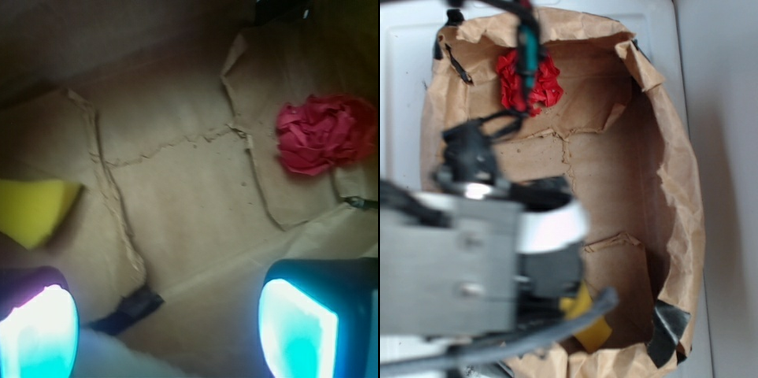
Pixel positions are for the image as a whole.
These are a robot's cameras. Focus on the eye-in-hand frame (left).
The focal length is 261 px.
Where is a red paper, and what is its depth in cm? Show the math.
Pixel: (326, 133)
Endpoints: (276, 135), (376, 135)
Size in pixels = 376 − 276 = 100 px
Real size ≈ 6.6 cm
Distance = focal length × real size ÷ size in pixels = 261 × 6.6 ÷ 100 = 17.2 cm
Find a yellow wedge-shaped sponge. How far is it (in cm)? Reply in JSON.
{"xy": [19, 210], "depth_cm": 16.6}
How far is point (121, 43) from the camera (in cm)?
19.1
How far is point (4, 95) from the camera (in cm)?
18.9
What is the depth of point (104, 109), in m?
0.202
